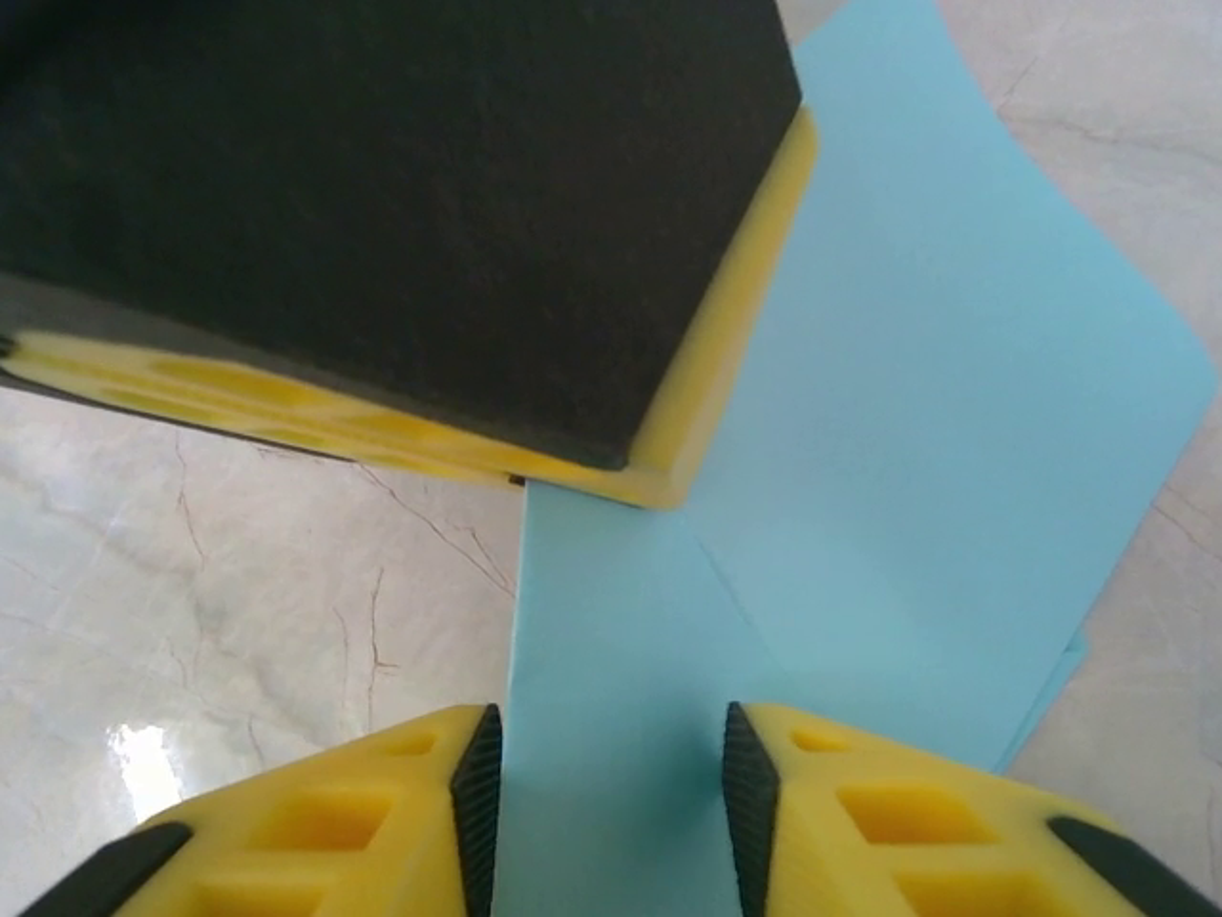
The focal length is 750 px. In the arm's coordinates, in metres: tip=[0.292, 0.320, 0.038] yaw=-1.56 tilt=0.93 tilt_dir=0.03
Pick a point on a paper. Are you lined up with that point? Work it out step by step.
Paper: at (969, 400)
Going straight down, the gripper lands at: (614, 747)
Error right in the image ≈ 0.064 m
Error up in the image ≈ 0.060 m
Image right, in the arm's axes = (cos(yaw), sin(yaw)) = (cos(-1.56), sin(-1.56)) = (0.011, -1.000)
Image up, in the arm's axes = (-sin(yaw), cos(yaw)) = (1.000, 0.011)
Move = error right × image right + error up × image up = 0.064 × (0.011, -1.000) + 0.060 × (1.000, 0.011) = (0.061, -0.063) m
New position = tip + move = (0.292, 0.320) + (0.061, -0.063) = (0.353, 0.257) m
Length of the move = √(0.061² + (-0.063)²) = 0.088 m
Lined up (within 0.02 m)? 0.088 ≥ 0.02, so no
